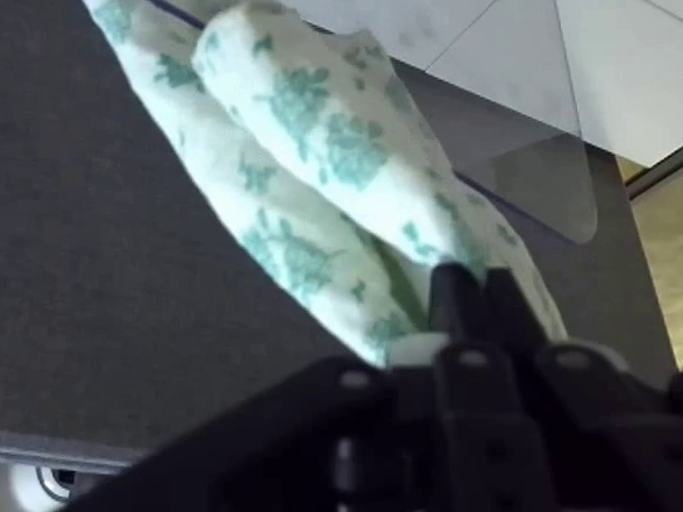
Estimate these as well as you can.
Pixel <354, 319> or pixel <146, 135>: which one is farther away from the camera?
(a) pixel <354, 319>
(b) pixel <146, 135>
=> (b) pixel <146, 135>
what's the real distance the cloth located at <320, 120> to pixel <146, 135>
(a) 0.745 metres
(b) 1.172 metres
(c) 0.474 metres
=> (c) 0.474 metres
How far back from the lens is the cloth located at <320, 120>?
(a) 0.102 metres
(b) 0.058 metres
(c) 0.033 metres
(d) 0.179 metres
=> (d) 0.179 metres
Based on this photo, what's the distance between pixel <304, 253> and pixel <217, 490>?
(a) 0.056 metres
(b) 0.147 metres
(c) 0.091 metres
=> (c) 0.091 metres
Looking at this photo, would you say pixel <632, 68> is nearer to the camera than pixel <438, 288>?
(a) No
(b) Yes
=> (a) No
